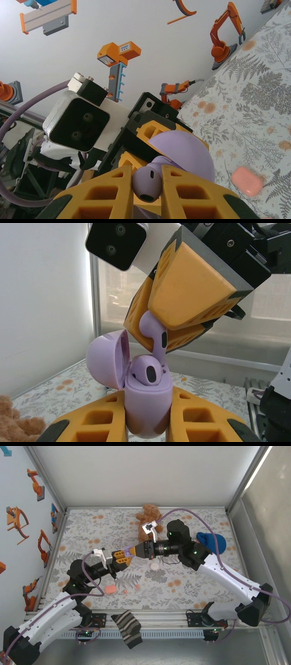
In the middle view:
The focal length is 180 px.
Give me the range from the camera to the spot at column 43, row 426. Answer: 18.0 in
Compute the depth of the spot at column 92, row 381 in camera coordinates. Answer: 27.6 in
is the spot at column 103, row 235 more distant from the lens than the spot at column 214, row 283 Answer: Yes
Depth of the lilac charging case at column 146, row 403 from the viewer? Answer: 2.6 in
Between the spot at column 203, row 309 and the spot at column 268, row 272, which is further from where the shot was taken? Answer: The spot at column 268, row 272
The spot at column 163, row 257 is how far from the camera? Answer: 4.4 in
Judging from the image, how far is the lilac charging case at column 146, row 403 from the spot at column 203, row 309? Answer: 1.9 in
